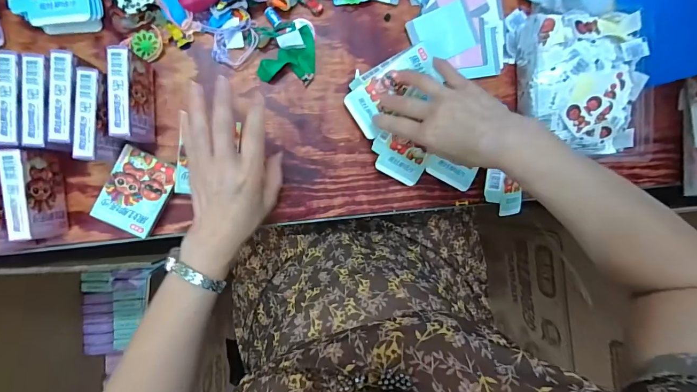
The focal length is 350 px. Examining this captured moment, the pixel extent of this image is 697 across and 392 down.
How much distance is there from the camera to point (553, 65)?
1.563 feet

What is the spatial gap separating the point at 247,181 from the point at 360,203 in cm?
18.2

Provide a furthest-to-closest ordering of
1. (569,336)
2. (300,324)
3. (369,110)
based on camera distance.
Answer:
(569,336), (369,110), (300,324)

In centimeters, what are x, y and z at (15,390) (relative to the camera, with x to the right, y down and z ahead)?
(-58.3, 33.9, 59.9)

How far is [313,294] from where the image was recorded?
416 mm

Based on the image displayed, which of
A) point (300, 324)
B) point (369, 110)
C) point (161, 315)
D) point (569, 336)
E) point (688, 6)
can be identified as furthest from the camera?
point (569, 336)

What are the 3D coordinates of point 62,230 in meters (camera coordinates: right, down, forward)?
(-0.340, 0.041, 0.411)

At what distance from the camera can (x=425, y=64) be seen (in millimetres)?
451

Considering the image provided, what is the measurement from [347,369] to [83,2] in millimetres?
474

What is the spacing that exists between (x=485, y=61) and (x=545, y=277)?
52.0 cm

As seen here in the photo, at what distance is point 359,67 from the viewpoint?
475 millimetres

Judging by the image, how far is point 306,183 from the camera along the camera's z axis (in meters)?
0.46

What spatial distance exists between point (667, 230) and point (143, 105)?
0.52m

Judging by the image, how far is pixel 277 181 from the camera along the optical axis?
38.8 centimetres

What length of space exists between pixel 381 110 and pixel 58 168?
15.44 inches

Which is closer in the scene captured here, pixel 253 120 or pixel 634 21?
pixel 253 120

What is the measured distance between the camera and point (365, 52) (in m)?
0.47

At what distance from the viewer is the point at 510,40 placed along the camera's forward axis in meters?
0.50

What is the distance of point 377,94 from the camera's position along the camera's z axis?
1.489ft

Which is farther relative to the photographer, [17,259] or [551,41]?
[551,41]

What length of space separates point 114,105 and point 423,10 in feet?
1.30

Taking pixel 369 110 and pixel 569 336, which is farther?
pixel 569 336

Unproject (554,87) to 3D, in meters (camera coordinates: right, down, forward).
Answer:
(0.270, -0.142, 0.476)
